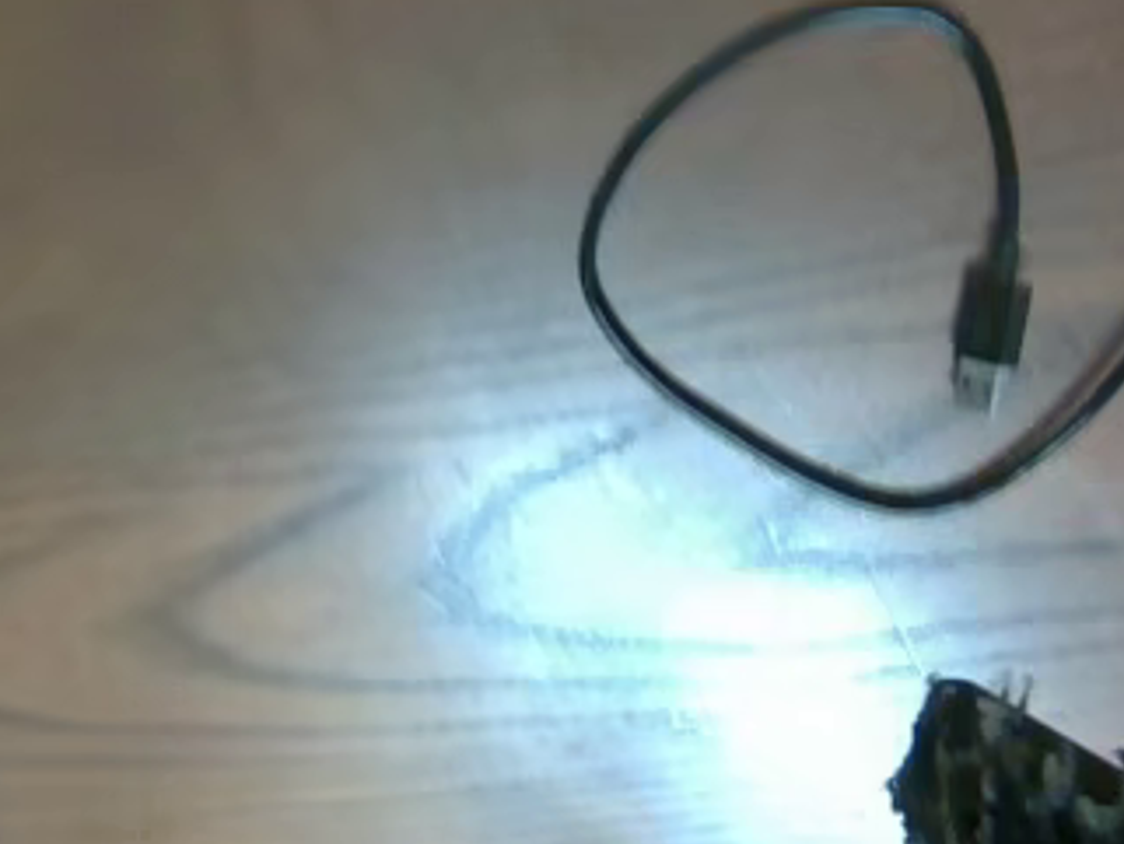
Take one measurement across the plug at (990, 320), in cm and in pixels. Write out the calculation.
Real size ≈ 4.2 cm
Edges: (973, 404), (1006, 242)
Size in the image = √((1006 - 973)² + (404 - 242)²) = 165 px
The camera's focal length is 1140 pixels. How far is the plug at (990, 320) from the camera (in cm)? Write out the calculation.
Depth = focal length · real size / size in the image = 1140 · 4.2 / 165 = 29.0 cm
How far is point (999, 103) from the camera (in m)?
0.272
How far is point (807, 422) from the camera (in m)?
0.306
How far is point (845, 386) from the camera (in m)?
0.301
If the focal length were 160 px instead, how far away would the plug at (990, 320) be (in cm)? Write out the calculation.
Depth = focal length · real size / size in the image = 160 · 4.2 / 165 = 4.1 cm
